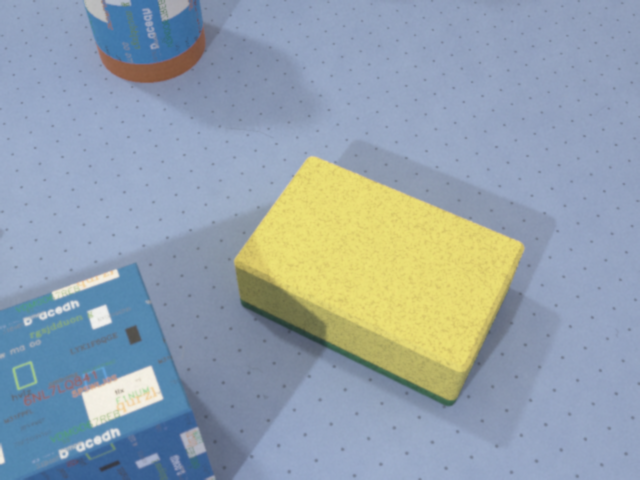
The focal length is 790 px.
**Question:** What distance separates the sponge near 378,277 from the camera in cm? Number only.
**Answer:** 34.4

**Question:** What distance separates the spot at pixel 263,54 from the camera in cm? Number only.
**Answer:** 47.9

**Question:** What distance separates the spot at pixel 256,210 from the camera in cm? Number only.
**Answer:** 41.3

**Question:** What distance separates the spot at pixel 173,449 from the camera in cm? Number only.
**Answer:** 27.2

